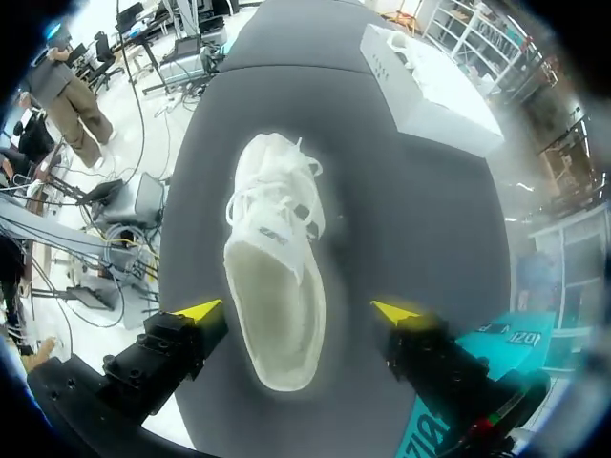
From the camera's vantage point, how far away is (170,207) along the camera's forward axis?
26.4 cm

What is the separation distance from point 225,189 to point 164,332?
0.793 ft

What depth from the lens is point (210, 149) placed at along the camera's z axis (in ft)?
0.947

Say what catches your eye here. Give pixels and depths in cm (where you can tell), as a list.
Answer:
- shoe (276, 276)
- white shoebox (429, 91): 22.8 cm

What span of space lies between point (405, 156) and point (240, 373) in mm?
432

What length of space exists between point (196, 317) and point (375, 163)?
31.3 centimetres

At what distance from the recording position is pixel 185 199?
0.878 feet

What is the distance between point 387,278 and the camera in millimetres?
255

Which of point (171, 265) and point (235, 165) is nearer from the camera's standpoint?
point (171, 265)

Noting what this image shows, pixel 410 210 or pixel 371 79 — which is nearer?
pixel 410 210

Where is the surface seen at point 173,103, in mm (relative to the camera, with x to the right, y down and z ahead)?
(-1089, -1107, 1222)

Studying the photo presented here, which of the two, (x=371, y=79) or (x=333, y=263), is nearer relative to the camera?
(x=333, y=263)

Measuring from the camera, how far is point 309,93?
1.067 feet

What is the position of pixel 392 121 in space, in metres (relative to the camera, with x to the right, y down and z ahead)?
(0.182, -0.215, 0.321)

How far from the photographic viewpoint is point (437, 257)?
0.872 feet

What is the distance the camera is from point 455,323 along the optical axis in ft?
0.792

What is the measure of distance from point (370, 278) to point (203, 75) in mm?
1912

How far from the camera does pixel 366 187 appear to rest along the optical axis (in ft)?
0.931
